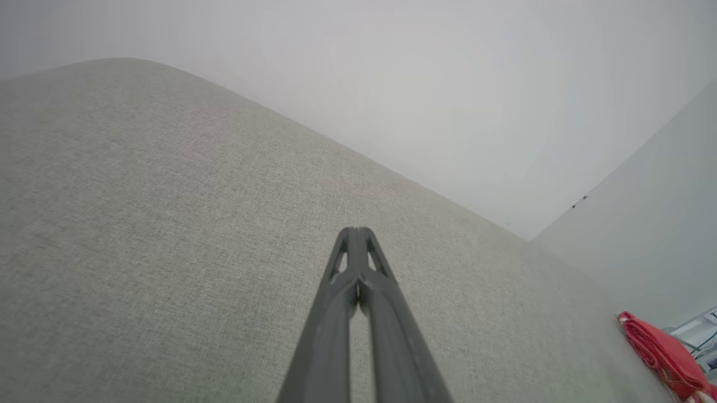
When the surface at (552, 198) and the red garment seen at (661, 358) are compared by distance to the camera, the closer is the red garment seen at (661, 358).
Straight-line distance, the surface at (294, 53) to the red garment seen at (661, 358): 83.6 cm.
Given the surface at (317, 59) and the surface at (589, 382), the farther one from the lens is the surface at (317, 59).
